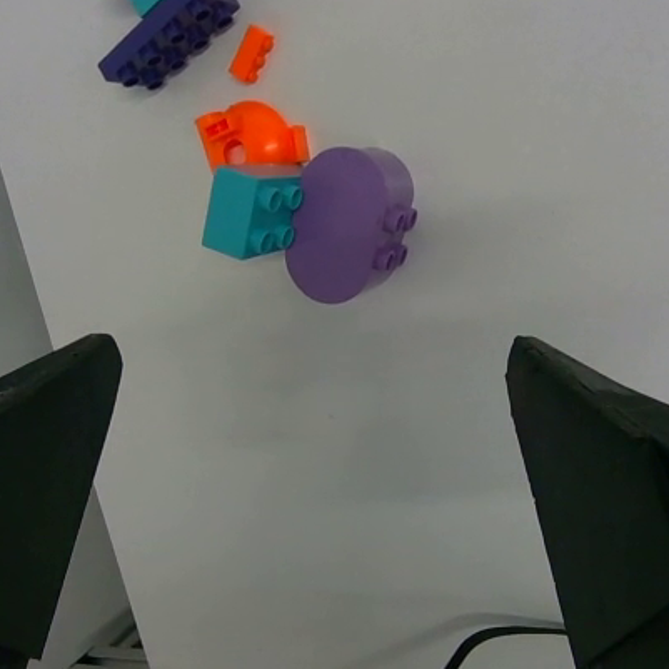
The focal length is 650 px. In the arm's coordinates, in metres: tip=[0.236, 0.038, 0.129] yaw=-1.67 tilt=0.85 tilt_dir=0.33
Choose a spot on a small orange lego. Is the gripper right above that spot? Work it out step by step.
Small orange lego: pixel (257, 42)
Spot straight below the gripper: (465, 275)
Gap right in the picture ≈ -0.092 m
Gap up in the picture ≈ 0.101 m
Picture right, in the arm's axes = (cos(yaw), sin(yaw)) = (cos(-1.67), sin(-1.67)) = (-0.099, -0.995)
Picture up, in the arm's axes = (-sin(yaw), cos(yaw)) = (0.995, -0.099)
Move = gap right × picture right + gap up × picture up = -0.092 × (-0.099, -0.995) + 0.101 × (0.995, -0.099) = (0.110, 0.082) m
Goal = tip + move = (0.236, 0.038) + (0.110, 0.082) = (0.346, 0.120) m
Distance to move = √(0.110² + 0.082²) = 0.137 m
Lined up (within 0.02 m)? 0.137 ≥ 0.02, so no
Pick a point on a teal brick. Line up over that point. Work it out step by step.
Teal brick: pixel (254, 202)
Spot straight below the gripper: (465, 275)
Gap right in the picture ≈ -0.060 m
Gap up in the picture ≈ 0.031 m
Picture right, in the arm's axes = (cos(yaw), sin(yaw)) = (cos(-1.67), sin(-1.67)) = (-0.099, -0.995)
Picture up, in the arm's axes = (-sin(yaw), cos(yaw)) = (0.995, -0.099)
Move = gap right × picture right + gap up × picture up = -0.060 × (-0.099, -0.995) + 0.031 × (0.995, -0.099) = (0.037, 0.057) m
Goal = tip + move = (0.236, 0.038) + (0.037, 0.057) = (0.273, 0.095) m
Distance to move = √(0.037² + 0.057²) = 0.068 m
Lined up already (within 0.02 m)? 0.068 ≥ 0.02, so no
